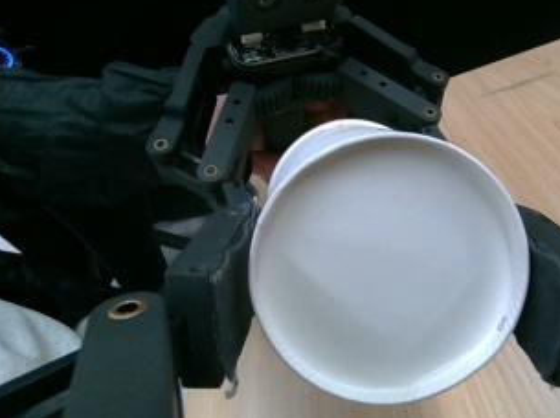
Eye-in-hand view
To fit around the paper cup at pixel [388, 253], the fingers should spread 54 mm.
